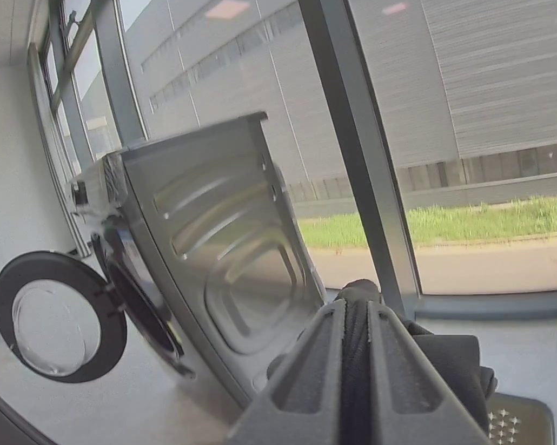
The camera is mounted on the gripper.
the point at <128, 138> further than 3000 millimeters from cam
no

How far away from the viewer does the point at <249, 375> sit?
about 633 millimeters

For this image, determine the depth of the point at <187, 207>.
about 546 millimeters

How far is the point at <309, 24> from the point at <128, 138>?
about 1467 millimeters

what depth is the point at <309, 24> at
about 599 millimeters

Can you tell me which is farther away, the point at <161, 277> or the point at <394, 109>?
the point at <394, 109>

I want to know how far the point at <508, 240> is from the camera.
about 664 millimeters

